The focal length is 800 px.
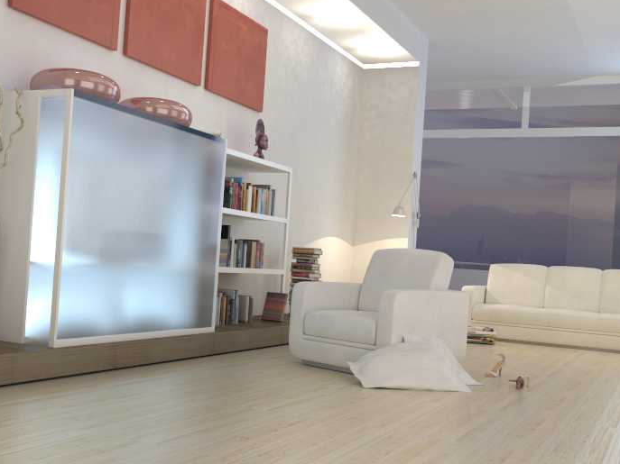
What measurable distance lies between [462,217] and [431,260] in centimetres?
1158

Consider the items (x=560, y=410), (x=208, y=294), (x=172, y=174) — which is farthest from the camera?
(x=208, y=294)

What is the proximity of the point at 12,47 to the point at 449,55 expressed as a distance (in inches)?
282

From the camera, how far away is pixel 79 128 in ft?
14.2

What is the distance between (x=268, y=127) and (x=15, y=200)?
377 cm

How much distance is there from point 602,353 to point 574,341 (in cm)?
36

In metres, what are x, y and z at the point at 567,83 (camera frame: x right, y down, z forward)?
(3.65, -2.11, 11.61)

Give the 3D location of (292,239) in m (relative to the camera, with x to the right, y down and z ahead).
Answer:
(-0.18, 0.08, 8.44)

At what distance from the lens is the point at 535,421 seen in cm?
399

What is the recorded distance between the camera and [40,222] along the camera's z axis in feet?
14.1

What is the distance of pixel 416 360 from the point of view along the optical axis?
483 cm

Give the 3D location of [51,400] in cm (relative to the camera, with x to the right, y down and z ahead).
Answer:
(-118, 77, 360)

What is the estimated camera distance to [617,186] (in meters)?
11.3

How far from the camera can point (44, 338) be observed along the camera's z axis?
167 inches

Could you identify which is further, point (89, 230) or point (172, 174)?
point (172, 174)

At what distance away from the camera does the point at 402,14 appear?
9.17 metres

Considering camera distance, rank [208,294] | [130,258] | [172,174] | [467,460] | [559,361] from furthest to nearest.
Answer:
[559,361]
[208,294]
[172,174]
[130,258]
[467,460]

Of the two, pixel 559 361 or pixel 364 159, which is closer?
pixel 559 361

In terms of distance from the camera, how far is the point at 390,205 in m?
9.85

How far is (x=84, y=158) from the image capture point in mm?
4359

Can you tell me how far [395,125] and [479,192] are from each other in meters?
7.62

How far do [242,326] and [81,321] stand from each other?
212 centimetres

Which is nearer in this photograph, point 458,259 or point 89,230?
point 89,230
